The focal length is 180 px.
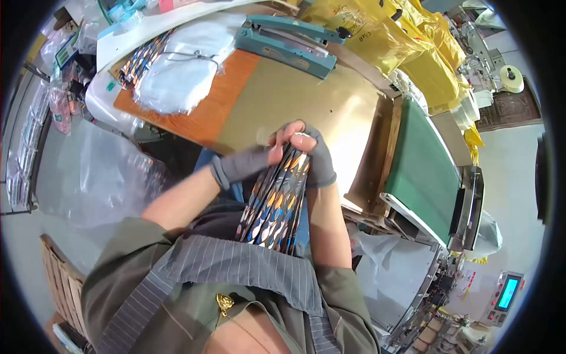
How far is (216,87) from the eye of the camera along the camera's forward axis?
43.2 cm

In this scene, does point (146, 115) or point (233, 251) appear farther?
point (146, 115)

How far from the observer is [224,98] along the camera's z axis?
1.442 feet

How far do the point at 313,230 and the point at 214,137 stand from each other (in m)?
0.333

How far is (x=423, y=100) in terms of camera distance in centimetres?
77.7

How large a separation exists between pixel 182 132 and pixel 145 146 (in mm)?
824

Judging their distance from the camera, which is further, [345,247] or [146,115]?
[146,115]

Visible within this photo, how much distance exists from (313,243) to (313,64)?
1.597ft

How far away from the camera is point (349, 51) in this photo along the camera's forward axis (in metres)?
0.471

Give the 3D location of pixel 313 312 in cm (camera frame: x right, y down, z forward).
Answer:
(4.9, 16.8, 17.8)

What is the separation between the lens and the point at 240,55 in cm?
44.3

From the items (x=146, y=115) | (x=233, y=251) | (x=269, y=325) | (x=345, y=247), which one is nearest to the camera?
(x=269, y=325)

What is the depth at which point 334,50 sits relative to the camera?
1.620 feet

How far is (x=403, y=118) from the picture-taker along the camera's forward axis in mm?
494

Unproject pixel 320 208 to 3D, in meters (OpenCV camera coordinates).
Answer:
(0.083, 0.053, 0.315)

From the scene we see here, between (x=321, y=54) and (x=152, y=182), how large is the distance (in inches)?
29.47

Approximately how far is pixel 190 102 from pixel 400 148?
0.635m

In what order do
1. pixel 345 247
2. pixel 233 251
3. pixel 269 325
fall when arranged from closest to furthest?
pixel 269 325 → pixel 233 251 → pixel 345 247

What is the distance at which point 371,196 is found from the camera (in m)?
0.553

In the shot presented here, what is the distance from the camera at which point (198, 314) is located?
0.133 metres

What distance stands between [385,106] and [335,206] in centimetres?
56.4

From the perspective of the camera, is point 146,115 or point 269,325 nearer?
point 269,325

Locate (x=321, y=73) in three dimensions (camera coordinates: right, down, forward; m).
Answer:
(0.147, -0.326, 0.477)
